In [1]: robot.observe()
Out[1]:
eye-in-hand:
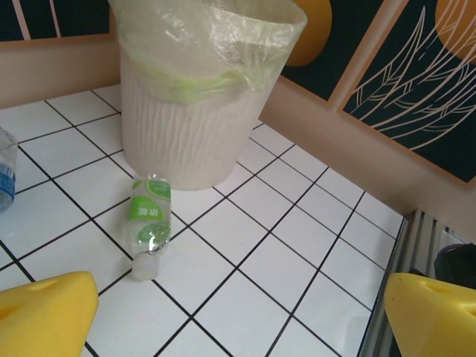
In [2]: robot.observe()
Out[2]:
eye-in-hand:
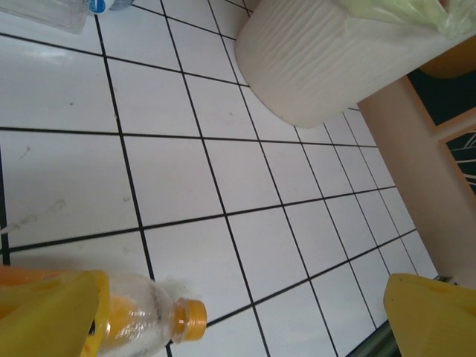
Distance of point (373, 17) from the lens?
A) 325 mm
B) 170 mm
A
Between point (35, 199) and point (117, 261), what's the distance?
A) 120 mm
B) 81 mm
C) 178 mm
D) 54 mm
B
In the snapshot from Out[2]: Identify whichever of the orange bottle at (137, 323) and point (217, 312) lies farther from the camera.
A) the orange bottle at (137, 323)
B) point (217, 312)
B
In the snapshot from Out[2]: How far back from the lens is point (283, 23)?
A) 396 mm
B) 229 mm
A
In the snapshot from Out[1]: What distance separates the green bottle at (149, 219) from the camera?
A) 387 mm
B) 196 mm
A
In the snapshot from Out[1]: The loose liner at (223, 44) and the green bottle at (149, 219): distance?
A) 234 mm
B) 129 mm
A
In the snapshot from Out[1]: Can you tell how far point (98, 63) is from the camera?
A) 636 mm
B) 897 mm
A
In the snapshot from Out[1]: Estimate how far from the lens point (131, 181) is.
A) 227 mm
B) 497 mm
B
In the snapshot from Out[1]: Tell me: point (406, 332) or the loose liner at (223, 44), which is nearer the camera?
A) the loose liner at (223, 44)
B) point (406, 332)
B
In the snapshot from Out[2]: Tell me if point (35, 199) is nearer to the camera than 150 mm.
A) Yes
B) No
B
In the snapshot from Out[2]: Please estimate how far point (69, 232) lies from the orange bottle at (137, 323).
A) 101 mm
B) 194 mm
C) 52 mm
A
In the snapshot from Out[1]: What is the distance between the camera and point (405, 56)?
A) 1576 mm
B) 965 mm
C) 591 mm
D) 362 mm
C
